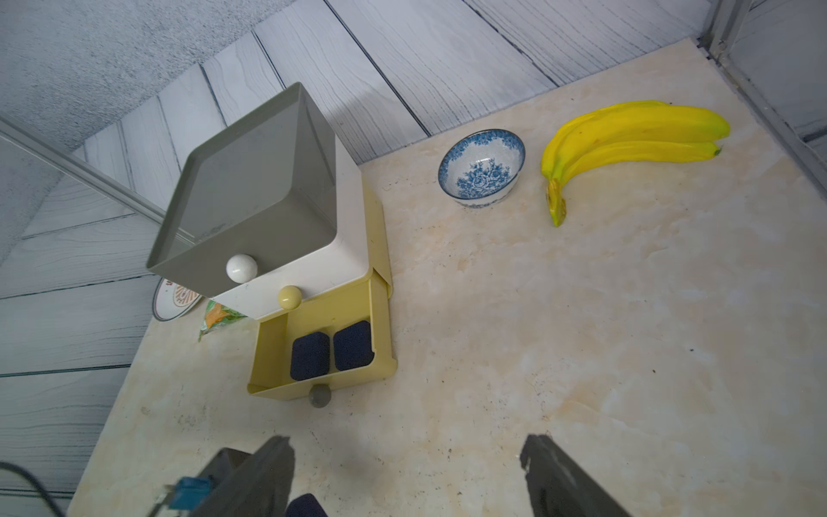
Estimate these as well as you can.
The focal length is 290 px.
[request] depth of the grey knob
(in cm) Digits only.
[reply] 36.5
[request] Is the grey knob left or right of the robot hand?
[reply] left
